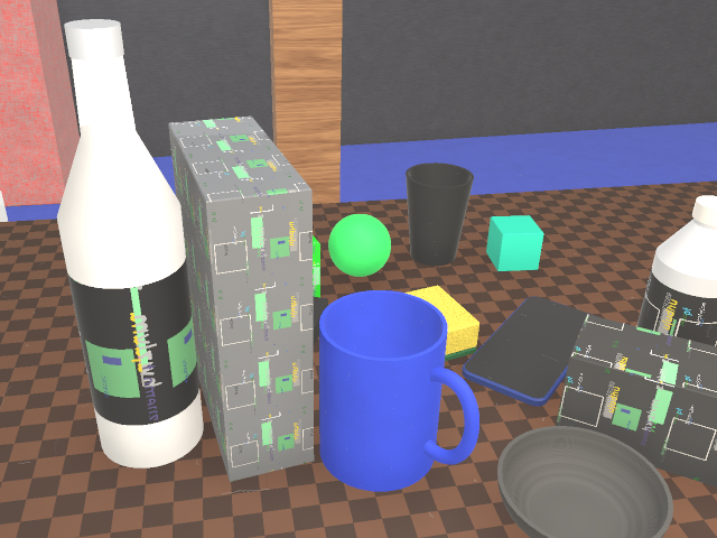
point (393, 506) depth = 0.491 m.
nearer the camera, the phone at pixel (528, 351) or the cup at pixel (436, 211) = The phone.
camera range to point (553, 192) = 0.991 m.
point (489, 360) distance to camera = 0.628 m.
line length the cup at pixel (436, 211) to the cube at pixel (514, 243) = 0.095 m.
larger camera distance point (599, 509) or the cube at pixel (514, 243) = The cube at pixel (514, 243).
